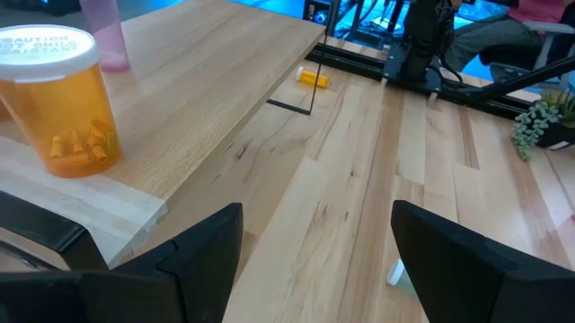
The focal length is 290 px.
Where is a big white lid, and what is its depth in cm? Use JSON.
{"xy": [47, 50], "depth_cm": 12.1}
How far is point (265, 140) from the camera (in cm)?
43.6
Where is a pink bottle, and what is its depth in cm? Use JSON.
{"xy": [112, 62], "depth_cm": 23.6}
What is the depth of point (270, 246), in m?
0.309
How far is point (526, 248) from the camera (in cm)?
35.6
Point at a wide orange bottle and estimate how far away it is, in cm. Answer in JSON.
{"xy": [52, 91], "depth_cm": 12.2}
